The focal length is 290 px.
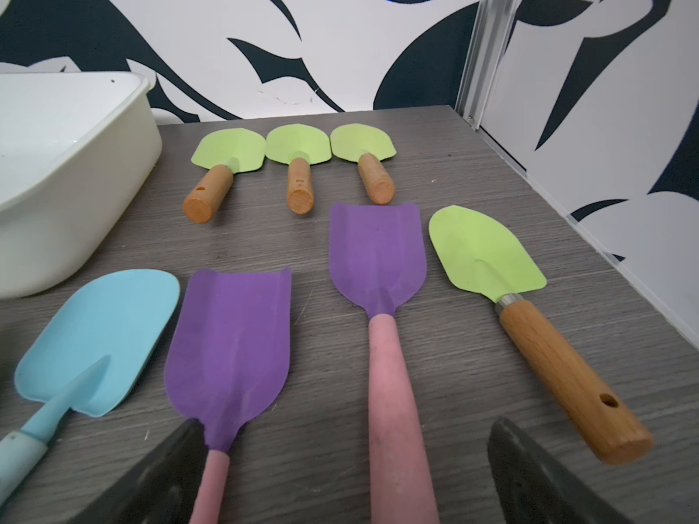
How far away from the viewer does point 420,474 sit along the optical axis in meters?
0.114

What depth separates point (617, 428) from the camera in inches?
4.64

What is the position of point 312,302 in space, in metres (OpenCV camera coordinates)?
(-0.026, 0.026, 0.206)

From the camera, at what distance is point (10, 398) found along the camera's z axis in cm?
16.5

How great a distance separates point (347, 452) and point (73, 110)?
429 millimetres

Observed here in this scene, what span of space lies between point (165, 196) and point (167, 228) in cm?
5.2

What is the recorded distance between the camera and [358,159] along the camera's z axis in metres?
0.331

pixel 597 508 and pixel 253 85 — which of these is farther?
pixel 253 85

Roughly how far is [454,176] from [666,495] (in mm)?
269

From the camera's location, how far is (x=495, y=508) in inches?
5.10

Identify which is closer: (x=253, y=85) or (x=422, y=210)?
(x=422, y=210)

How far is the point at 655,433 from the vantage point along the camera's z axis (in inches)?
5.86

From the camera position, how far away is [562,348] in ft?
0.484

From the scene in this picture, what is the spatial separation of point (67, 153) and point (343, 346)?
220 millimetres

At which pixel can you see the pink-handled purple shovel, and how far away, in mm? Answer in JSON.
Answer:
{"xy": [377, 254], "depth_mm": 221}

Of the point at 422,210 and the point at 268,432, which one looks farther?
the point at 422,210

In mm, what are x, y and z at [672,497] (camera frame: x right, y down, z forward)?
(147, 100, 131)

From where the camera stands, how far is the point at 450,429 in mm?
151
